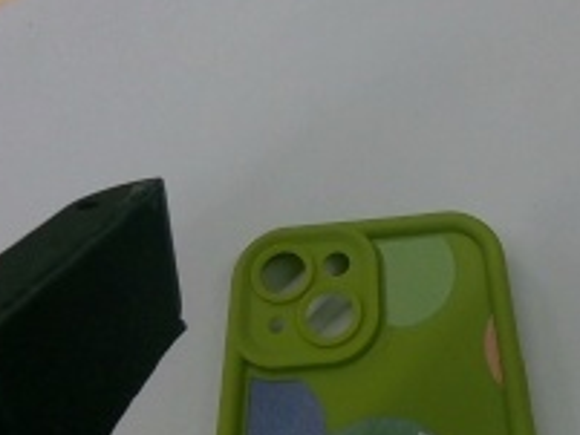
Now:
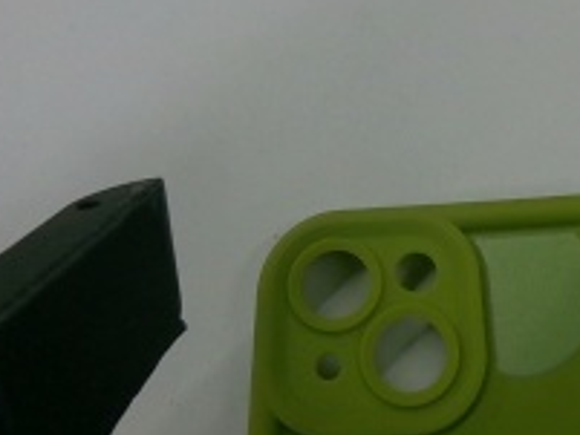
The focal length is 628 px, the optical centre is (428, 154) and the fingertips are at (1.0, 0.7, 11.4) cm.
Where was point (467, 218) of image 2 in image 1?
[370, 229]
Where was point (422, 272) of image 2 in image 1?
[344, 265]
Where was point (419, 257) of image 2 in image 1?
[340, 255]
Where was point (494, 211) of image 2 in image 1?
[389, 224]
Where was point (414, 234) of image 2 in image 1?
[335, 241]
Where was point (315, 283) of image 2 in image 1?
[275, 276]
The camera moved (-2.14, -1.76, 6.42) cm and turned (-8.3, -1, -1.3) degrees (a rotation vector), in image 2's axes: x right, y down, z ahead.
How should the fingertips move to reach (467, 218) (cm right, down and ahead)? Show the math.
Same point in image 1: (370, 229)
Lens distortion: small
With the camera's turn undone = (370, 229) rotated by (8.3, 1, 1.3) degrees = (381, 136)
Disparity in x = 381 - 467 = -86 px
Pixels from centre = 381 - 428 = -47 px
Depth = (focal length * move right - pixels from centre * move ahead) / disparity = (628 * (-2.14) - (-47) * 6.42) / (-86) = (-1343.92 - (-301.74)) / (-86) = -1042.18 / (-86) = 12.1 cm
Right of the camera = (x - centre x) * depth / focal length = (467 - 428) * 12.1 / 628 = 0.8 cm
Down from the camera = (y - centre y) * depth / focal length = (218 - 154) * 12.1 / 628 = 1.2 cm
Offset = (right, down, depth) - fingertips = (0.8, 1.2, 12.1) - (1.0, 0.7, 11.4) = (-0.2, 0.5, 0.7) cm
Is that point where the fingertips would close? maybe
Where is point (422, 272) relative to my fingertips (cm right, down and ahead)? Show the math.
Same point in image 1: (344, 265)
Lens distortion: small
With the camera's turn undone = (344, 265) rotated by (8.3, 1, 1.3) degrees = (355, 171)
Disparity in y = 171 - 272 = -101 px
Pixels from centre = 171 - 154 = 17 px
Depth = (focal length * move down - pixels from centre * move ahead) / disparity = (628 * (-1.76) - 17 * 6.42) / (-101) = (-1105.28 - 109.14) / (-101) = -1214.42 / (-101) = 12.0 cm
Right of the camera = (x - centre x) * depth / focal length = (422 - 428) * 12.0 / 628 = -0.1 cm
Down from the camera = (y - centre y) * depth / focal length = (272 - 154) * 12.0 / 628 = 2.3 cm
Offset = (right, down, depth) - fingertips = (-0.1, 2.3, 12.0) - (1.0, 0.7, 11.4) = (-1.1, 1.6, 0.6) cm
Is that point where the fingertips would close? maybe
